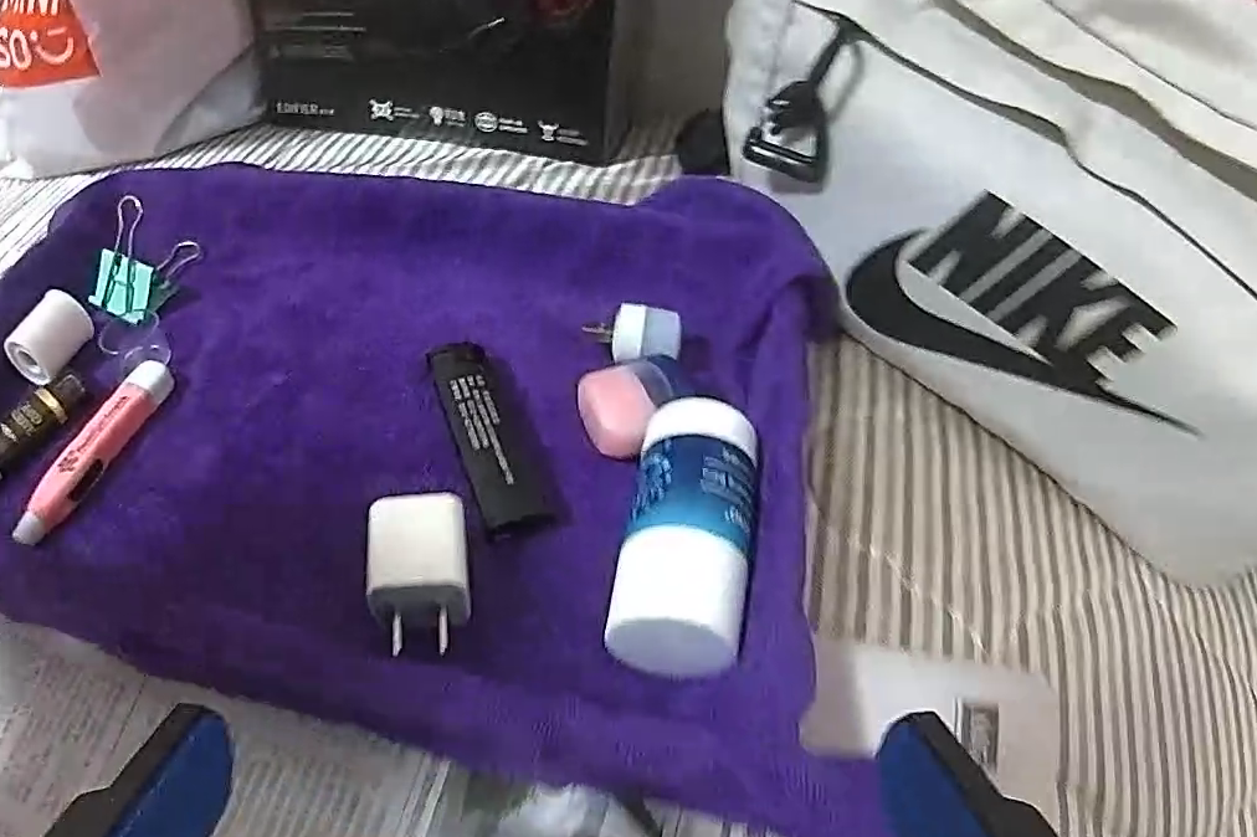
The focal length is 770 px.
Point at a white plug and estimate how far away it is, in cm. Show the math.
Position in the image: (420, 583)
Edge pixels: (415, 495), (419, 625)
Apparent size = sqrt((419 - 415)^2 + (625 - 495)^2) = 130 px
Actual size: about 3.6 cm
Distance = focal length * actual size / apparent size = 770 * 3.6 / 130 = 21.3 cm
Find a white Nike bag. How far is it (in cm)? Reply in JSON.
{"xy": [1111, 208], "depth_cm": 19.3}
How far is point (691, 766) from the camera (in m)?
0.17
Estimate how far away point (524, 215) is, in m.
0.30
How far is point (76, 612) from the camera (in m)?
0.19
